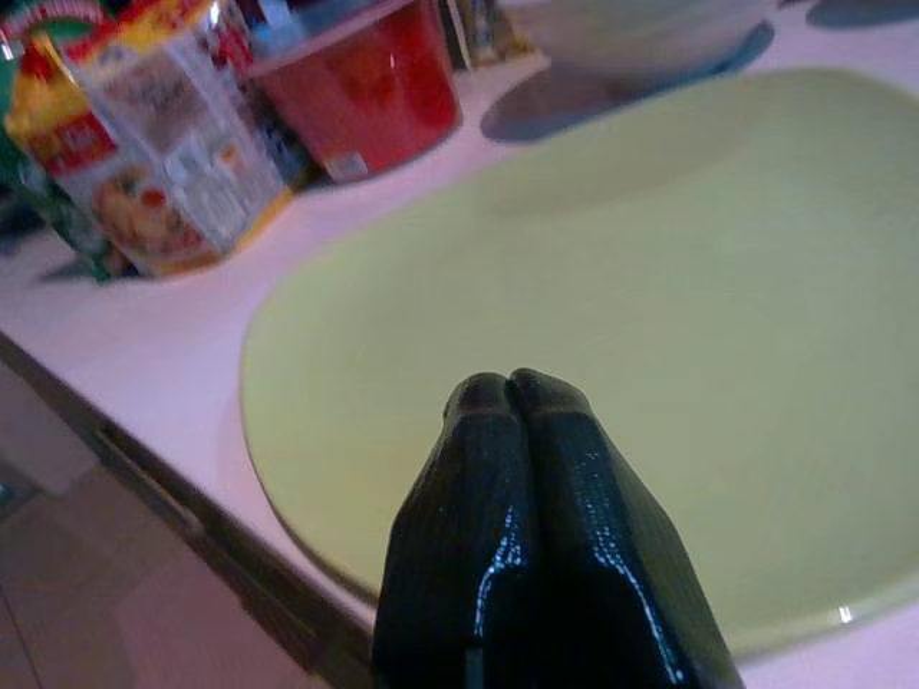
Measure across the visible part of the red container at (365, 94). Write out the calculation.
Physical size ≈ 10.7 cm
Opposite edges: (295, 130), (445, 54)
Size in pixels = √((445 − 295)² + (130 − 54)²) = 168 px
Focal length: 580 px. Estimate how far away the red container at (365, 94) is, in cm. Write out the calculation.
Distance from the camera = focal length × physical size ÷ size in pixels = 580 × 10.7 ÷ 168 = 36.9 cm
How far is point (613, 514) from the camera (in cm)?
6.2
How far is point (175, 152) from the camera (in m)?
0.340
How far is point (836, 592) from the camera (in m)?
0.098
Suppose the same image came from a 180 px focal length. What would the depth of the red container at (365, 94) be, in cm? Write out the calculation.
Distance from the camera = focal length × physical size ÷ size in pixels = 180 × 10.7 ÷ 168 = 11.5 cm
